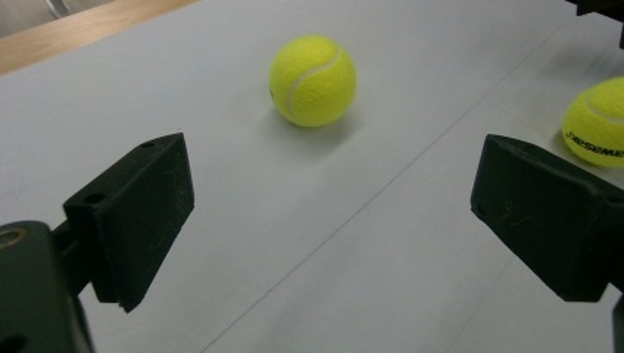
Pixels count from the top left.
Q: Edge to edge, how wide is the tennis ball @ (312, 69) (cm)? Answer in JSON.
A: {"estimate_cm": 6.1}
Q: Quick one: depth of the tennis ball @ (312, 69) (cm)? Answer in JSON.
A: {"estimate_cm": 21.3}
